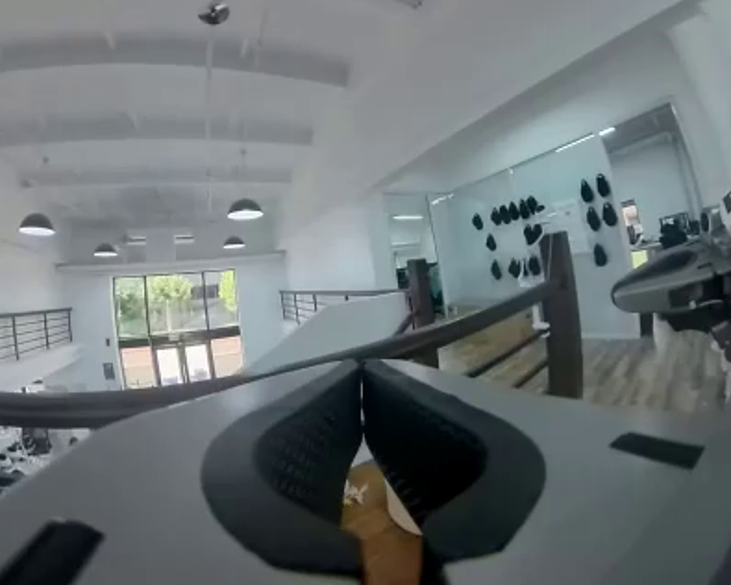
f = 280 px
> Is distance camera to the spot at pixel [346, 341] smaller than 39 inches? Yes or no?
No
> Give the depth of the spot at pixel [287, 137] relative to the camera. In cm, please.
359.5 centimetres, roughly.
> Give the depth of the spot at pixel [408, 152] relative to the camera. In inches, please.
The depth is 89.7 inches.
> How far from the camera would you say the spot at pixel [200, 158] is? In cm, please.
352.5 centimetres from the camera.
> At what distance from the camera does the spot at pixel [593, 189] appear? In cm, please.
About 247.4 centimetres from the camera.
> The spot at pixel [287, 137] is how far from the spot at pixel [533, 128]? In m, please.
They're about 3.284 metres apart.
